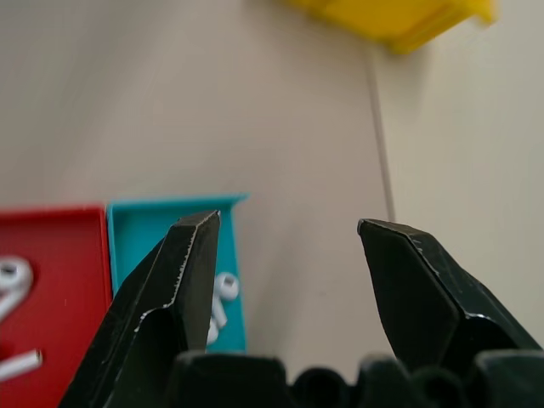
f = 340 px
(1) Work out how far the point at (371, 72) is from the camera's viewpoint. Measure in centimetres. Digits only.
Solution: 28.7
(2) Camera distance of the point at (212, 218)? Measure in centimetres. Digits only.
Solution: 8.9
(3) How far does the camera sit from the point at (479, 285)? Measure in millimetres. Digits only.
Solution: 65
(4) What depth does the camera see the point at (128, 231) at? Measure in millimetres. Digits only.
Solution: 167
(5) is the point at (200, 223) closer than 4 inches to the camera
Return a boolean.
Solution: true
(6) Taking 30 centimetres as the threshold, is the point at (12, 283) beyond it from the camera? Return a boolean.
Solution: false
